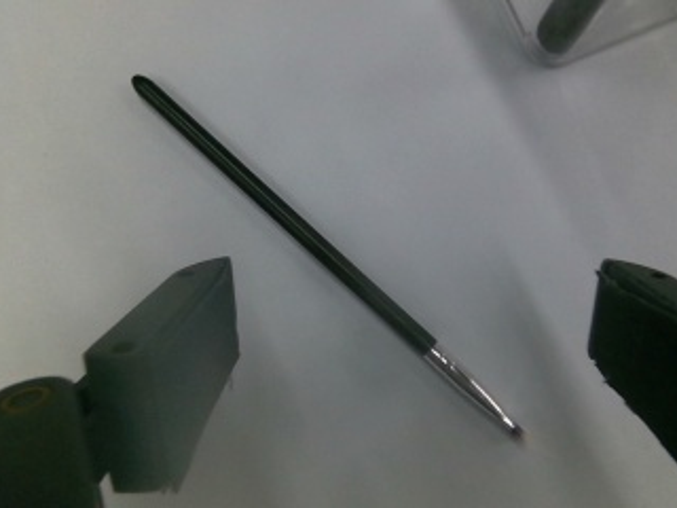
The surface at (195, 481) nearer to the lens than the surface at (597, 320)? True or false? false
Tell me the distance from the viewpoint to the thin black brush at (316, 248). The thin black brush at (316, 248) appears at a camera distance of 13.1 centimetres.
which of the surface at (633, 278) and the surface at (449, 434) does the camera see from farther away Checking the surface at (633, 278) against the surface at (449, 434), the farther from the camera turns out to be the surface at (449, 434).
Estimate the camera's range to the surface at (633, 51). The camera sees the surface at (633, 51) at a depth of 13.1 centimetres.
The thin black brush at (316, 248) and the surface at (195, 481): distance? The distance of the thin black brush at (316, 248) from the surface at (195, 481) is about 7.4 centimetres.
